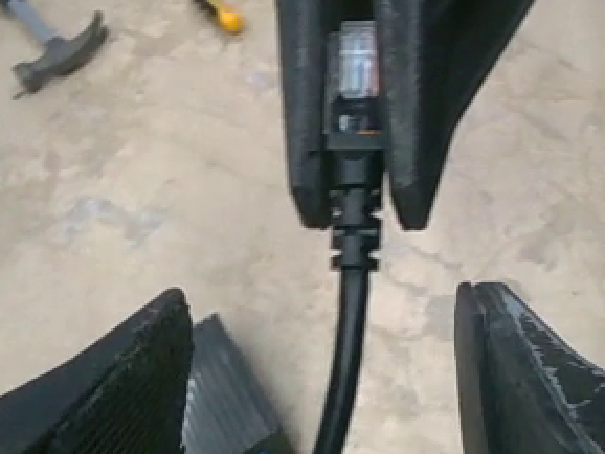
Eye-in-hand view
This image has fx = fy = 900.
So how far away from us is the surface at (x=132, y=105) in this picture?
The surface at (x=132, y=105) has a depth from the camera of 53.1 centimetres.

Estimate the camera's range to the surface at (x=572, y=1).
From the lens, the surface at (x=572, y=1) is about 51.7 centimetres away.

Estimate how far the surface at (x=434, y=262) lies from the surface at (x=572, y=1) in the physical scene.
The surface at (x=572, y=1) and the surface at (x=434, y=262) sit about 20.3 centimetres from each other.

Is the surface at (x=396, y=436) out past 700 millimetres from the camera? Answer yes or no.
no

